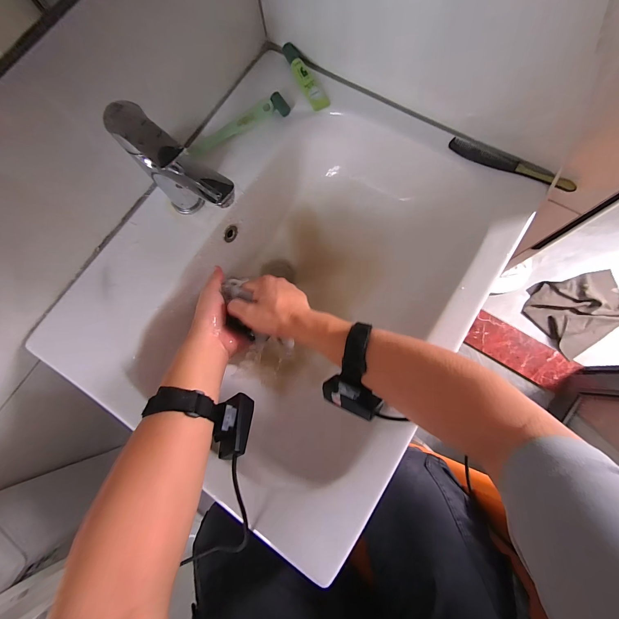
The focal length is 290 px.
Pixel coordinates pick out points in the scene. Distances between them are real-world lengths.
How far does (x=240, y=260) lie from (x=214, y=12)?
0.376 meters

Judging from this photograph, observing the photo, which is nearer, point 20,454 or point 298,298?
point 298,298

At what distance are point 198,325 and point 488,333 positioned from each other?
1148 millimetres

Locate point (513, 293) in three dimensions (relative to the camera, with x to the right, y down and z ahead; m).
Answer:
(0.822, -0.063, 1.152)

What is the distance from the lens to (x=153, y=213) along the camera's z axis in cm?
44.0

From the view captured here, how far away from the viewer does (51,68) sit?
1.175 feet

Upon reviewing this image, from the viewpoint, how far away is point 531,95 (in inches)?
14.59

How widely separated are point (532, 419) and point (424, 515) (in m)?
0.203

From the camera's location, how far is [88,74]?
39.6cm

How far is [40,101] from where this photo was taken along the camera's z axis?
1.151 feet

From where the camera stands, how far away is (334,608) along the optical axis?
0.357m

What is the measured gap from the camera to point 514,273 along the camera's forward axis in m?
1.144

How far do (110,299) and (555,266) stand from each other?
1545mm

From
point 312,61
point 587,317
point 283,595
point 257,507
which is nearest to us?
point 257,507

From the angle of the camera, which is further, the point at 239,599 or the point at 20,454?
the point at 20,454

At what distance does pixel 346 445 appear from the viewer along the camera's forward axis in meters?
0.406

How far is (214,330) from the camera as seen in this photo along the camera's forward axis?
1.207 ft

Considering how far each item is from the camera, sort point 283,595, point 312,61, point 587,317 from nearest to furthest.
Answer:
1. point 283,595
2. point 312,61
3. point 587,317

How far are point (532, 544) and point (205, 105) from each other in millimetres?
696

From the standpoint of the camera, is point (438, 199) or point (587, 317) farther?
point (587, 317)

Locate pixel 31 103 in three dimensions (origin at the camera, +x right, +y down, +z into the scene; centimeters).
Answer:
(-33.2, -24.6, 34.1)

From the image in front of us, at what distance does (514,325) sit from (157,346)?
4.143 ft

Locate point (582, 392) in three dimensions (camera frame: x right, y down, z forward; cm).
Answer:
(114.8, 34.8, 120.1)
